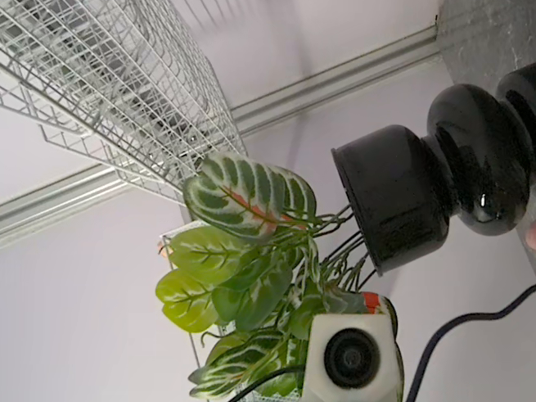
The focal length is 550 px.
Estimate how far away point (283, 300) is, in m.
0.32
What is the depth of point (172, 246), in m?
0.33
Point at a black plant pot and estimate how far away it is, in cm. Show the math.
Location: (526, 139)
Opposite edges: (460, 84), (511, 229)
Apparent size = √((511 − 460)² + (229 − 84)²) = 154 px
Actual size ≈ 9.8 cm
Depth = focal length × actual size / apparent size = 550 × 9.8 / 154 = 35.0 cm
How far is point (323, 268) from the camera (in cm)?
35.5
